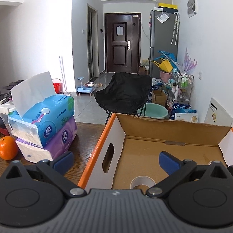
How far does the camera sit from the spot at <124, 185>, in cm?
22.5 centimeters
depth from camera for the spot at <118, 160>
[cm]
28.0 centimeters
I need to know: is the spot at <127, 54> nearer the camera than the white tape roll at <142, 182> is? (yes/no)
No
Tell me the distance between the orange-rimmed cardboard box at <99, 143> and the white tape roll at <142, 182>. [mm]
105 millimeters
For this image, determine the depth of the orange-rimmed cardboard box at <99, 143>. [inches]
8.9 inches
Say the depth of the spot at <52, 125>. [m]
0.238 meters
